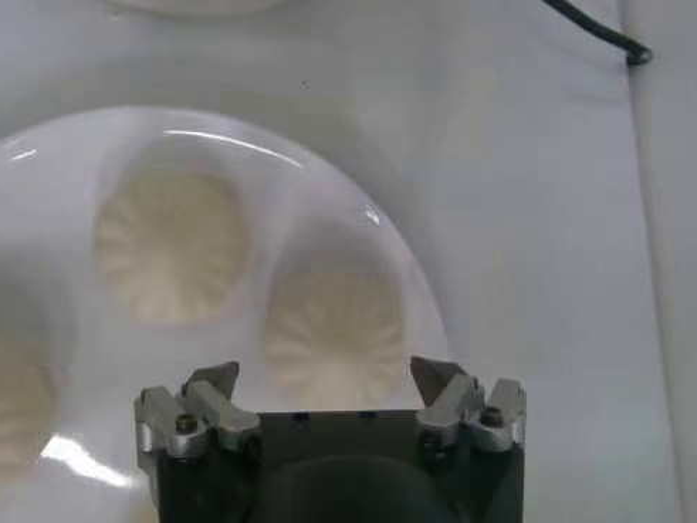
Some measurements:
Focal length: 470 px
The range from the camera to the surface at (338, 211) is 28.0 centimeters.
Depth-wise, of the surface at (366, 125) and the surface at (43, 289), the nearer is the surface at (43, 289).
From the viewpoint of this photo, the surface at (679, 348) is 35.3 centimeters away.
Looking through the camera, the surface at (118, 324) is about 25.2 centimeters away.
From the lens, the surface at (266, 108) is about 29.5 centimeters away.
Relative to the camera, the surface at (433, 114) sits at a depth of 32.6 centimeters.
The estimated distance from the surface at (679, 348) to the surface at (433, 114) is 24.6 centimeters.
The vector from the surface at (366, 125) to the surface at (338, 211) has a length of 6.9 centimeters.
